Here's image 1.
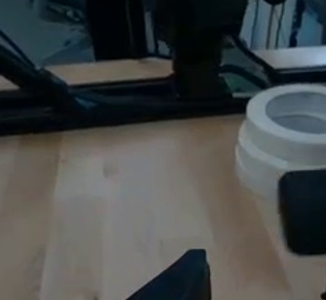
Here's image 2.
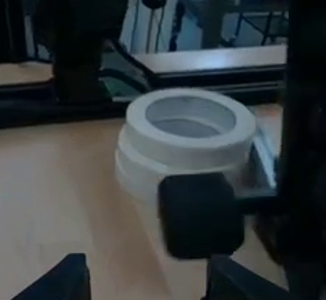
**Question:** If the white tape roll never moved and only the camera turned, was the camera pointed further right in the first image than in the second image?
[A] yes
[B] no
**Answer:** [B]

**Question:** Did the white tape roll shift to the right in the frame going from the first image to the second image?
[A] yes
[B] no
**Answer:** [B]

